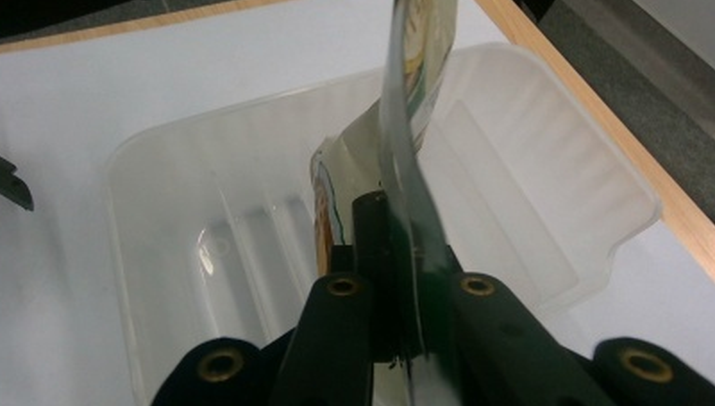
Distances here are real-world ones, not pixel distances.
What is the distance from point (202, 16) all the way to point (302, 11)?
0.089m

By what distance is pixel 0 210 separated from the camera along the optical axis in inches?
9.53

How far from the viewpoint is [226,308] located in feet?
0.750

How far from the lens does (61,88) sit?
288 mm

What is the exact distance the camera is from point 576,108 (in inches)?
8.23

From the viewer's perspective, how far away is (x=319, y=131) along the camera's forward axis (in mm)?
218

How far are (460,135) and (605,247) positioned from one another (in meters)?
0.101

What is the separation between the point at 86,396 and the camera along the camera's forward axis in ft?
0.664

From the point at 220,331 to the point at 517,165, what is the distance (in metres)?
0.208

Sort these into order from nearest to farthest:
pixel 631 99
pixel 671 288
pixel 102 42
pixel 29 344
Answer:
pixel 29 344 < pixel 671 288 < pixel 102 42 < pixel 631 99

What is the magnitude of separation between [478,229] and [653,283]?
147 mm

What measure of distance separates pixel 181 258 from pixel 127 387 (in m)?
0.075

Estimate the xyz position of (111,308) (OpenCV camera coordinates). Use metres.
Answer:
(-0.144, 0.062, 0.223)

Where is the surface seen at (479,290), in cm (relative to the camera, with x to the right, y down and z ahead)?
(2.4, 1.7, 7.5)

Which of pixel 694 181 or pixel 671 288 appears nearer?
pixel 671 288

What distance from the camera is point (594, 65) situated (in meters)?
1.309

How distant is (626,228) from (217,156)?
214 mm

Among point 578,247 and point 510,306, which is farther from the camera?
point 578,247

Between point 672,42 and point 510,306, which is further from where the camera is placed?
point 672,42

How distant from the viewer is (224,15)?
34.1cm

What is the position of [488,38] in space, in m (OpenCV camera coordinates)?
(0.123, -0.154, 0.364)

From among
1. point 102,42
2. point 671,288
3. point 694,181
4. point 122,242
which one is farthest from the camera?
point 694,181

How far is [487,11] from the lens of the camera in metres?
0.395
